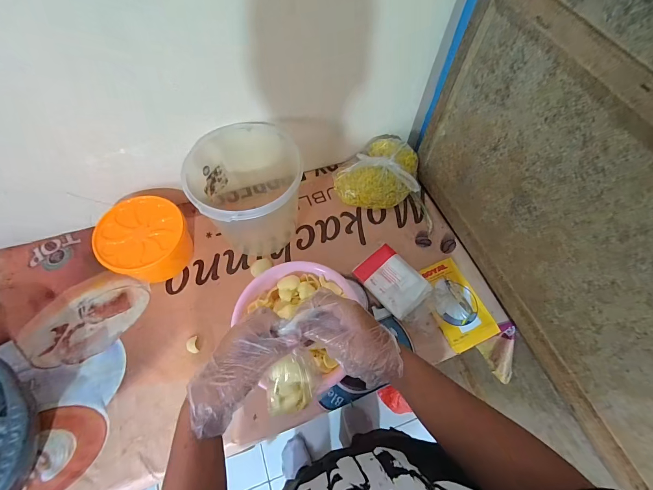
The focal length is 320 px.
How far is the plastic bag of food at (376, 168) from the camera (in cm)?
89.3
